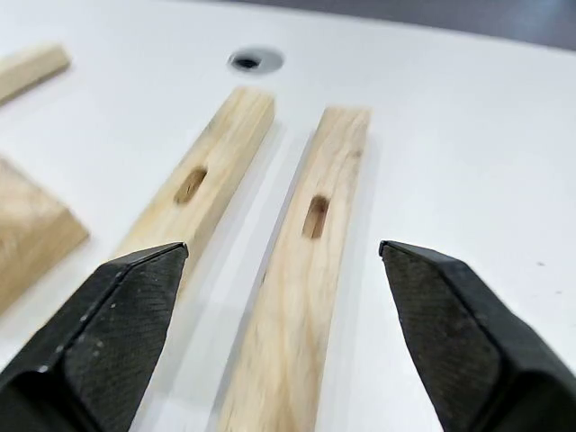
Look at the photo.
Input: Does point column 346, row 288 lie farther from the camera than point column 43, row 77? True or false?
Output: False.
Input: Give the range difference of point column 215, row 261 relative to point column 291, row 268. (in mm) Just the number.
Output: 23
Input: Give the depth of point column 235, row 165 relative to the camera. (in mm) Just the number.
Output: 192
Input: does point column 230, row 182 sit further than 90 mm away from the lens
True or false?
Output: True.
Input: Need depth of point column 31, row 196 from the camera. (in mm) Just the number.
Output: 161
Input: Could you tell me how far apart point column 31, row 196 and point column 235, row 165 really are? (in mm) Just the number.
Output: 123
